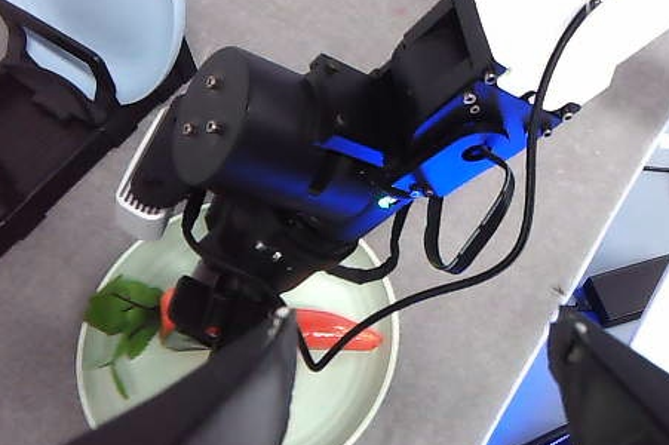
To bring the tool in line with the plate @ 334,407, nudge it left.
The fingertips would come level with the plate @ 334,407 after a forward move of 0.245 m.
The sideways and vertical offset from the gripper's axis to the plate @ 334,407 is 0.059 m left and 0.210 m down.
